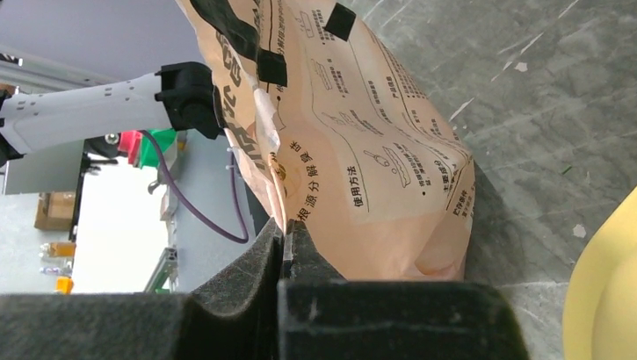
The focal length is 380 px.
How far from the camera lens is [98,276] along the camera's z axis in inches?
94.80

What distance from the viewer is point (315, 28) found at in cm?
23.7

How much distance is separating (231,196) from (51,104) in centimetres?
28.5

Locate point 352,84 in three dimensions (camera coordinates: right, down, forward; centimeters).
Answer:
(2.0, -5.8, 23.1)

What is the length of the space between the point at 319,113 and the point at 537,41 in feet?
0.532

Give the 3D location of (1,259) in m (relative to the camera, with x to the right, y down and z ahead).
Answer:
(-2.206, 0.553, 2.536)

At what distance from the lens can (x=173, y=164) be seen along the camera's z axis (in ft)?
3.015

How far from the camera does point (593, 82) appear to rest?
222mm

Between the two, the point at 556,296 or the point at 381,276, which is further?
the point at 556,296

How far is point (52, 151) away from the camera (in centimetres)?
101.8

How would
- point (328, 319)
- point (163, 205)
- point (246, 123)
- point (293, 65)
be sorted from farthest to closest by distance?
point (163, 205)
point (293, 65)
point (246, 123)
point (328, 319)

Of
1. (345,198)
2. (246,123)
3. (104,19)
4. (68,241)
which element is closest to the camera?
(246,123)

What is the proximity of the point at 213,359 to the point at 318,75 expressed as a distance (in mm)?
191

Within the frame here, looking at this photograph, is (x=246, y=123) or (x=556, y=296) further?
(x=556, y=296)

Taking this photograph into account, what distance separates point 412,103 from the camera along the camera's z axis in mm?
250

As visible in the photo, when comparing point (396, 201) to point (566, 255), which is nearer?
point (396, 201)

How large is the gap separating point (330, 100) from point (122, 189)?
2946 mm

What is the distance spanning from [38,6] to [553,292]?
845 mm

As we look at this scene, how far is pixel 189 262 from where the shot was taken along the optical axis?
78.8 centimetres

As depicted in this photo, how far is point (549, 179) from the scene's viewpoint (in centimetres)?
23.4

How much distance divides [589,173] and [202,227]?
0.668 m

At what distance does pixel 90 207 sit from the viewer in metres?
2.628

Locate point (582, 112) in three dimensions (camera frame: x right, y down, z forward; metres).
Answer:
(0.152, -0.039, 0.225)
